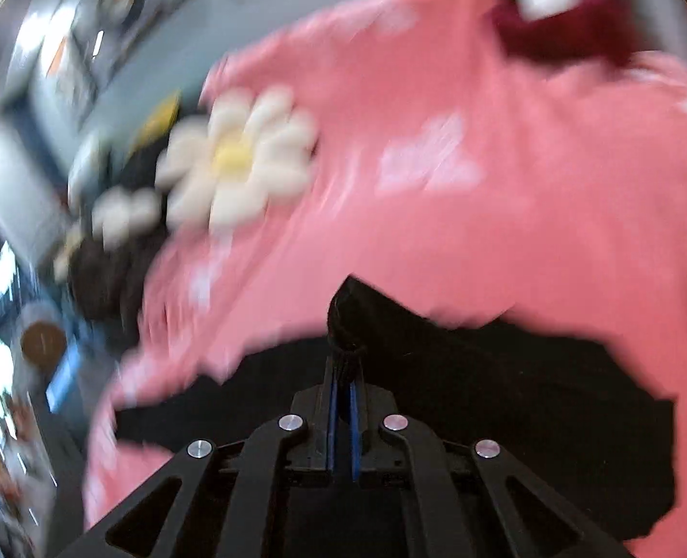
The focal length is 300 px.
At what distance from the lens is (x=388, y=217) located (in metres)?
0.47

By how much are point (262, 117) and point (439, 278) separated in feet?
2.50

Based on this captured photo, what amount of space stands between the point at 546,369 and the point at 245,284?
0.47 meters

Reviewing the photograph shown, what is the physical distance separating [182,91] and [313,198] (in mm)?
969

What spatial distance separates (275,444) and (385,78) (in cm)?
84.3

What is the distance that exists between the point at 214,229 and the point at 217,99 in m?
0.55

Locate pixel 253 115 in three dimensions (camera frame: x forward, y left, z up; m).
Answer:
(0.800, 0.279, 0.514)

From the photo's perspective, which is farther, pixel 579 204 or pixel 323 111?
pixel 323 111

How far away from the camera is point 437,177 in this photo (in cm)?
52.6

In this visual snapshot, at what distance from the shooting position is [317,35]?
0.69 meters

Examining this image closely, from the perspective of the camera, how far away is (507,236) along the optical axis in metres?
0.34

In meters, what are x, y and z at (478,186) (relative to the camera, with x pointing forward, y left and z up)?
(0.458, -0.231, 0.161)

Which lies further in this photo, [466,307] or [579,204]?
[579,204]

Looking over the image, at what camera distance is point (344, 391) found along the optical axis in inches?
3.96

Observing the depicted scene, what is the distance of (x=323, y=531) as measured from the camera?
15.4 cm

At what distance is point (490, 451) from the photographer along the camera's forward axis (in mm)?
60

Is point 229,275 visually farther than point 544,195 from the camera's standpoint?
Yes

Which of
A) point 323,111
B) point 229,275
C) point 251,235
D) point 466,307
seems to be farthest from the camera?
point 323,111

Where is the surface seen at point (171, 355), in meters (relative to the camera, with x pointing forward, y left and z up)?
(0.457, 0.309, -0.136)

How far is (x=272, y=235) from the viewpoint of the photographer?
24.53 inches

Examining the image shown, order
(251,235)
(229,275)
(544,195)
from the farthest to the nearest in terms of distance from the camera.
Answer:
(251,235) → (229,275) → (544,195)

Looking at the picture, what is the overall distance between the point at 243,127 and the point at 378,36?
50.1 centimetres

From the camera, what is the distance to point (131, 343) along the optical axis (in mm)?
672
